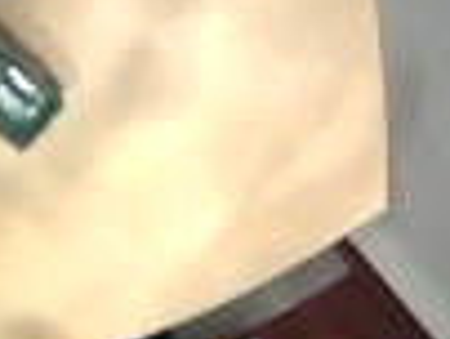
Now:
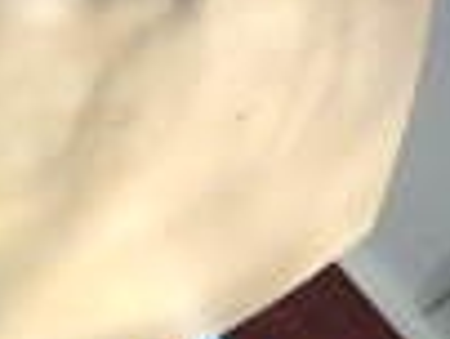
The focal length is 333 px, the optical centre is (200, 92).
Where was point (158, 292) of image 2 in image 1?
[176, 187]
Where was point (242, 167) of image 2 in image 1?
[223, 88]
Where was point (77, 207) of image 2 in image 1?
[127, 95]
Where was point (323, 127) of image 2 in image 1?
[279, 70]
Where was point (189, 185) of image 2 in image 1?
[190, 93]
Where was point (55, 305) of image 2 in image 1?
[108, 177]
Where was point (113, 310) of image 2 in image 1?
[145, 196]
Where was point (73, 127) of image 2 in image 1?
[128, 45]
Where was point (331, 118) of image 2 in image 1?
[285, 64]
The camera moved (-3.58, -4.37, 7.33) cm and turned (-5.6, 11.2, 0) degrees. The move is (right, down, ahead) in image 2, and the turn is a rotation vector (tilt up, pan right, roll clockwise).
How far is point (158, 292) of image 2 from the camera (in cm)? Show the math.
Same point in image 1: (176, 187)
Lens distortion: too large to triangulate
Depth ≈ 12.5 cm
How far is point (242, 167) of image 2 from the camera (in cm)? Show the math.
Same point in image 1: (223, 88)
Lens distortion: small
Corrected for the turn = (223, 88) rotated by (5.6, -11.2, 0) degrees = (158, 55)
Shift in y = 55 − 167 = -112 px
Pixels from centre = 55 − 92 = -37 px
Depth = (focal length × move down − pixels from centre × move ahead) ÷ shift = (333 × (-4.37) − (-37) × 7.33) ÷ (-112) = (-1455.21 − (-271.21)) ÷ (-112) = -1184 ÷ (-112) = 10.6 cm
